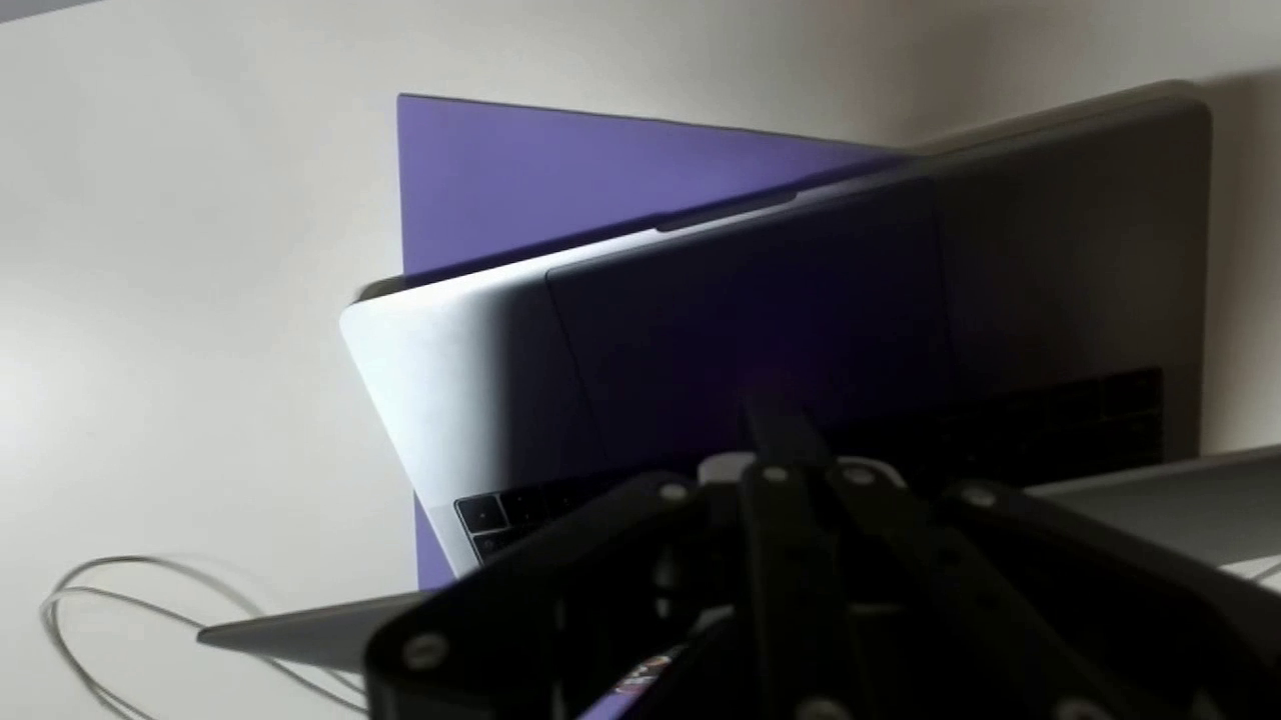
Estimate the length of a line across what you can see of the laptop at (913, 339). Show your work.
True span ≈ 30.5 cm
Edges: (403, 463), (1204, 269)
Span in pixels = √((1204 - 403)² + (463 - 269)²) = 824 px
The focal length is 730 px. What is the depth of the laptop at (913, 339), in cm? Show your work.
Distance = focal length × true span / span in pixels = 730 × 30.5 / 824 = 27.0 cm
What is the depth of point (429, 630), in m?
0.088
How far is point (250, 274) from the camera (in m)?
0.282
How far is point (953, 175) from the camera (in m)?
0.243
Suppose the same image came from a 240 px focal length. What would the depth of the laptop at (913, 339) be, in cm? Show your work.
Distance = focal length × true span / span in pixels = 240 × 30.5 / 824 = 8.9 cm
